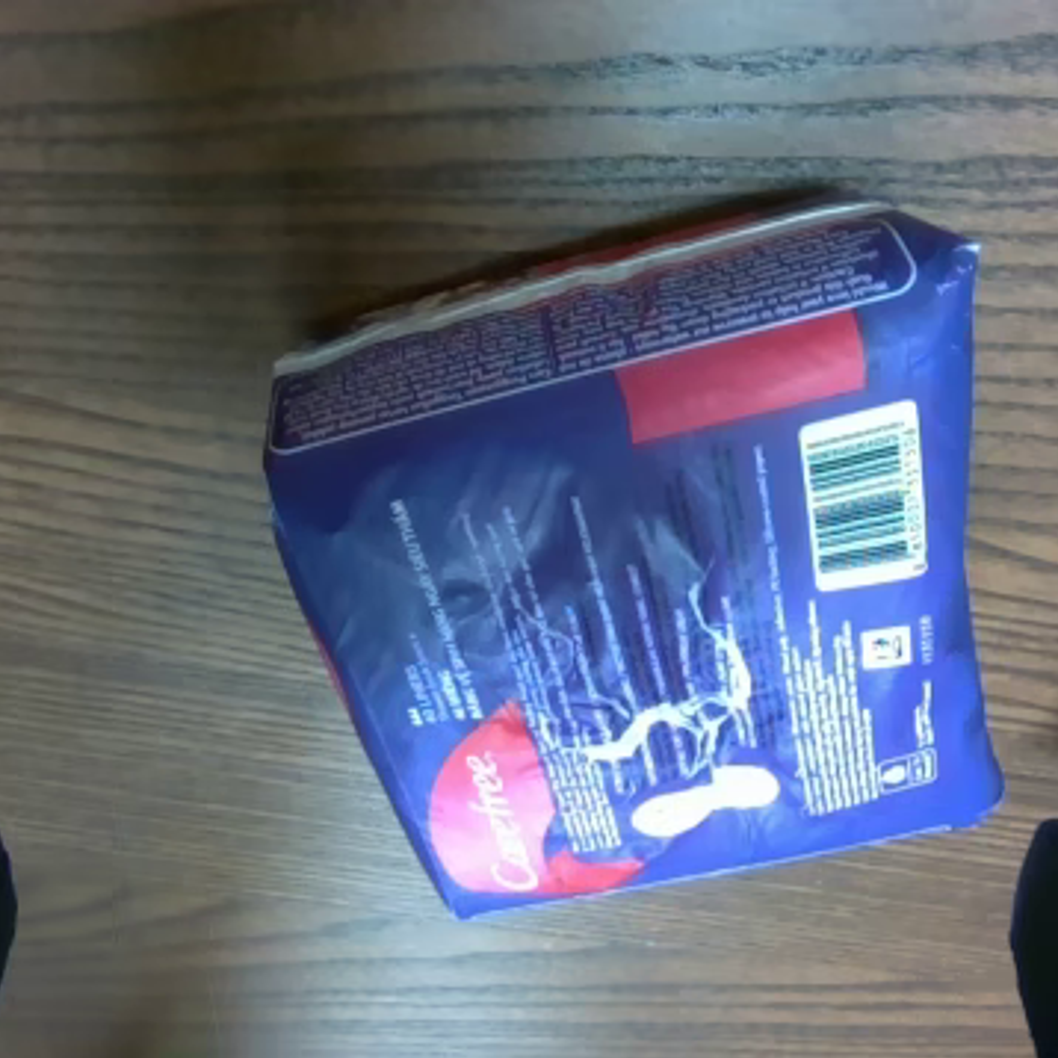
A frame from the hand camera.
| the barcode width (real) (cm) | 1.8 |
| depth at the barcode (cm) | 15.4 |
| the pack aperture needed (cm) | 11.4 |
